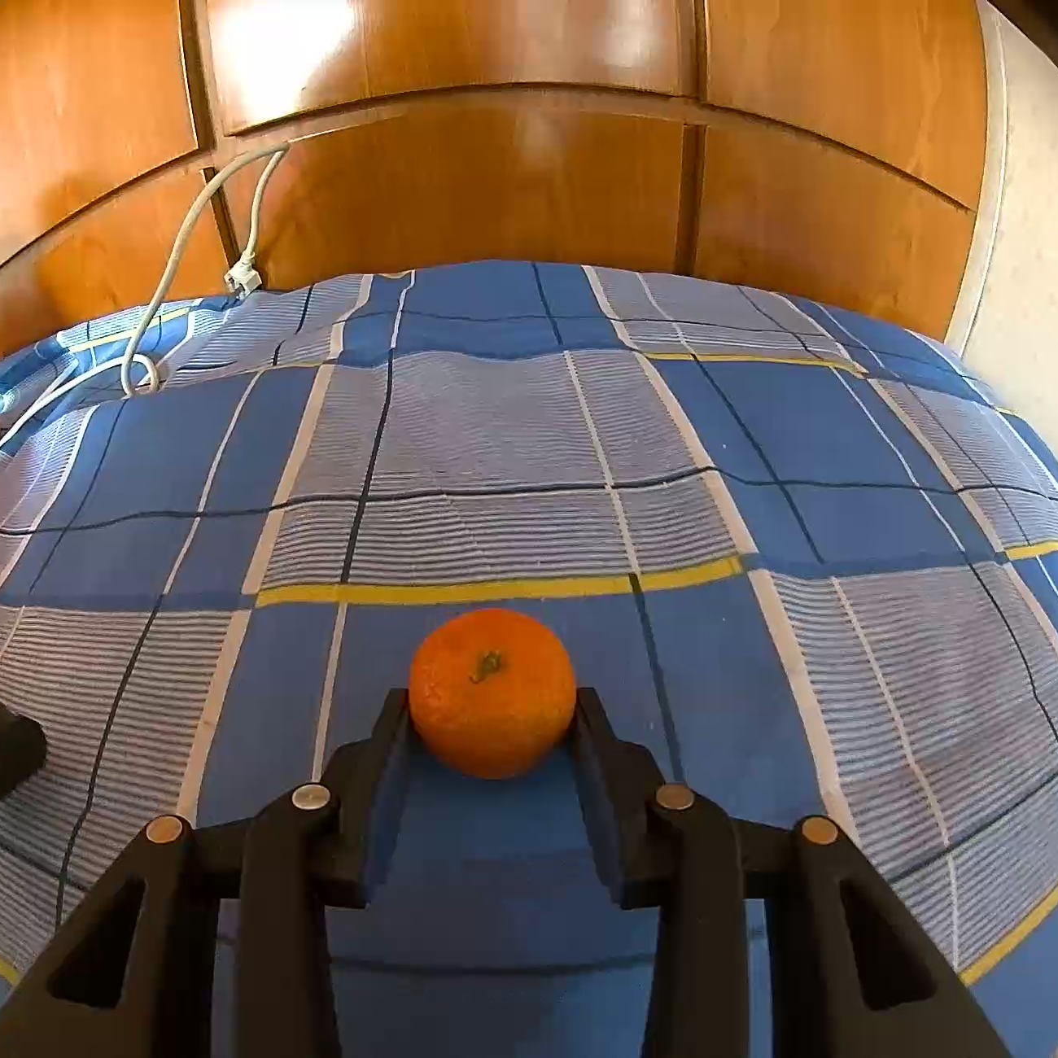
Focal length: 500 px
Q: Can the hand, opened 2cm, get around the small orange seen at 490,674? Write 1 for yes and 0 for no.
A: 0
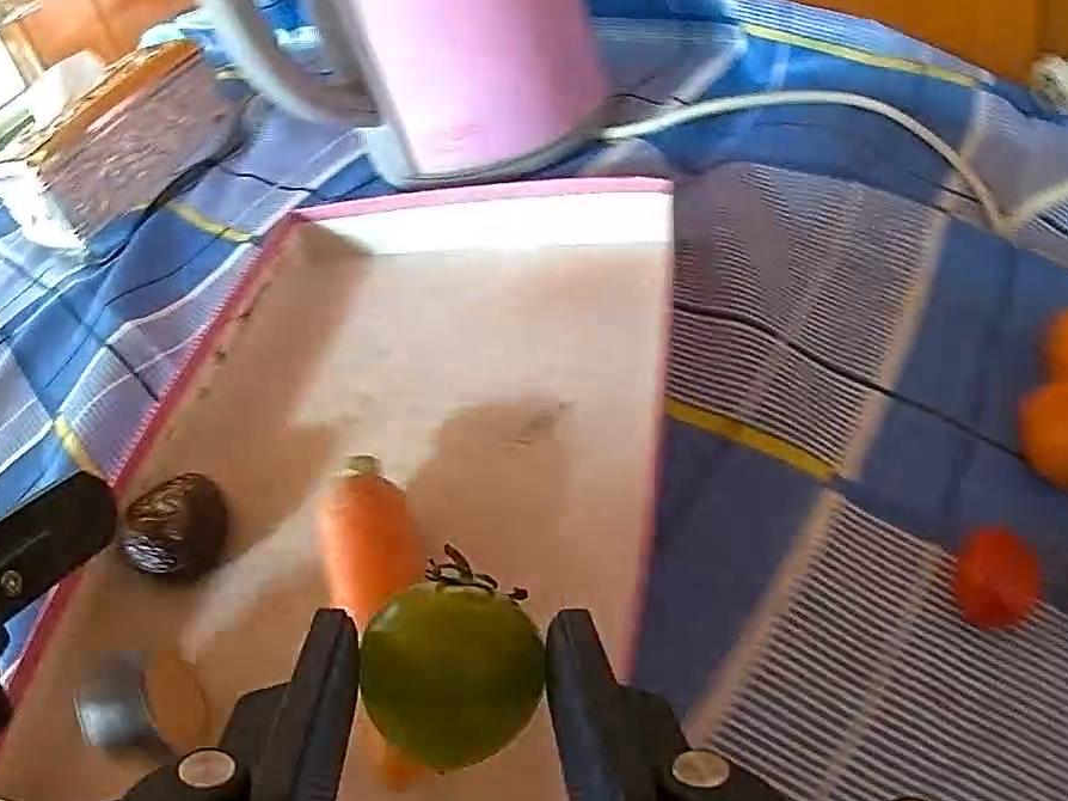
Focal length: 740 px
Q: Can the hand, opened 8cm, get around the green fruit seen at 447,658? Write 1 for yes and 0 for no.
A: 1
